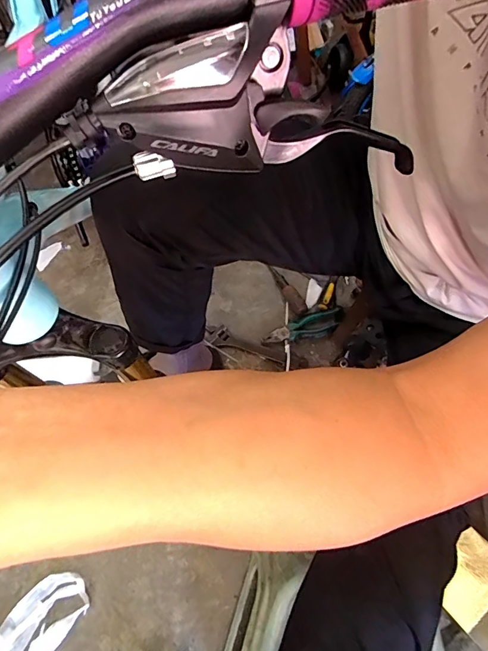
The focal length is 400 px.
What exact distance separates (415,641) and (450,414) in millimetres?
381

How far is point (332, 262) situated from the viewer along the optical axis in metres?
0.511

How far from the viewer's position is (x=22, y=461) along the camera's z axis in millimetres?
126

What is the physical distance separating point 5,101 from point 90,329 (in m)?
0.244

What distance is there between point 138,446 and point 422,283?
1.258ft

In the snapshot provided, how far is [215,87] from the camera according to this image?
15.0 cm

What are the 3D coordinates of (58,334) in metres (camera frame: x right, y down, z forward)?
(-0.166, 0.008, 0.354)

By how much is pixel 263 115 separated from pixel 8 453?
0.159 metres

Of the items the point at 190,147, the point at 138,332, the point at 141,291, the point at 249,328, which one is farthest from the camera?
the point at 249,328

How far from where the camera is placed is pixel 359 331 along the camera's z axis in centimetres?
86.2

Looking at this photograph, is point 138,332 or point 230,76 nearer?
point 230,76

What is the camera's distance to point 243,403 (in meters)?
0.175

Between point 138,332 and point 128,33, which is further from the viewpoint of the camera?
point 138,332

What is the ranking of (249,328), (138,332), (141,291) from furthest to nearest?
1. (249,328)
2. (138,332)
3. (141,291)

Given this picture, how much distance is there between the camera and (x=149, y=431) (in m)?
0.150

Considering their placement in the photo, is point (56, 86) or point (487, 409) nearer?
point (56, 86)

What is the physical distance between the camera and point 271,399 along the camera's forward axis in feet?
0.595

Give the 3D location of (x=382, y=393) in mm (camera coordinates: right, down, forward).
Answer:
(74, 36, 210)

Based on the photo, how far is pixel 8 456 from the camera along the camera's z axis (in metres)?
0.125

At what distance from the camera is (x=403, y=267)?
0.446 meters

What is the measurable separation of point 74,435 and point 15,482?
23 millimetres

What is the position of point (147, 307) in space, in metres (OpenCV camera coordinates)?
(-0.140, -0.025, 0.572)

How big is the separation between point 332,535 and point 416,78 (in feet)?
0.929
